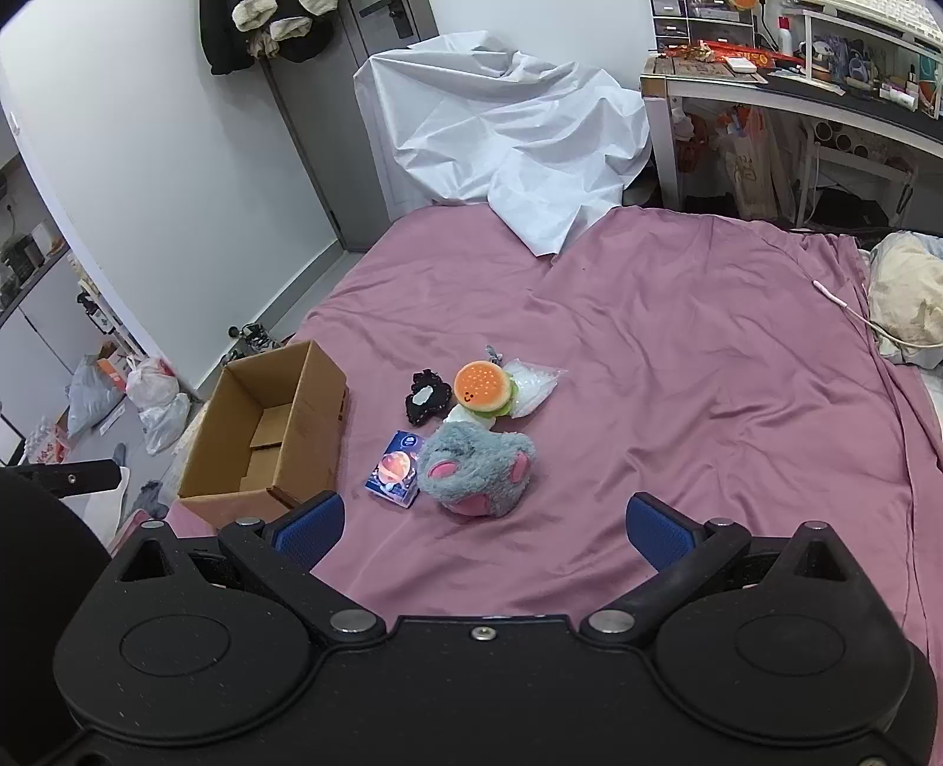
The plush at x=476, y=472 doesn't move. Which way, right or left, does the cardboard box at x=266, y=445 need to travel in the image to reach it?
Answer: right
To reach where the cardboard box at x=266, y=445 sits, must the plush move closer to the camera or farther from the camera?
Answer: farther
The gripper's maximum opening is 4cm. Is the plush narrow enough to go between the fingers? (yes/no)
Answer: no
